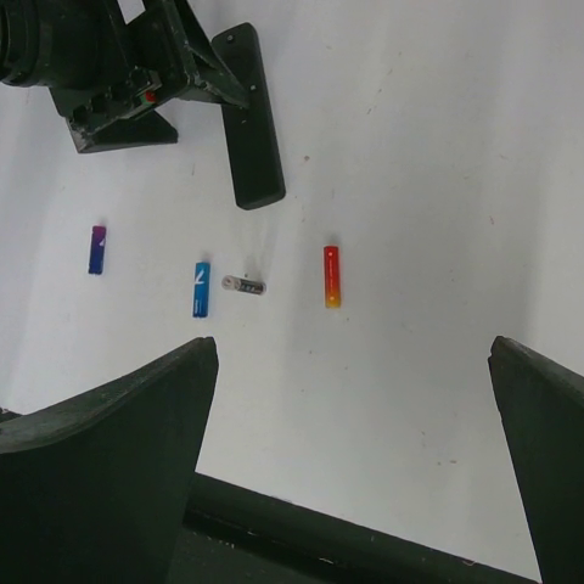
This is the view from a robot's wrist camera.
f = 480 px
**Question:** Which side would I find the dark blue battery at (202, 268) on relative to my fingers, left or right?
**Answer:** left

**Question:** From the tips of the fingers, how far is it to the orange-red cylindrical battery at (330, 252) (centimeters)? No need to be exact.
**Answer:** about 19 cm

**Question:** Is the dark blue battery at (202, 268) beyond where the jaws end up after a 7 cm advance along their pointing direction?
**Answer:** yes

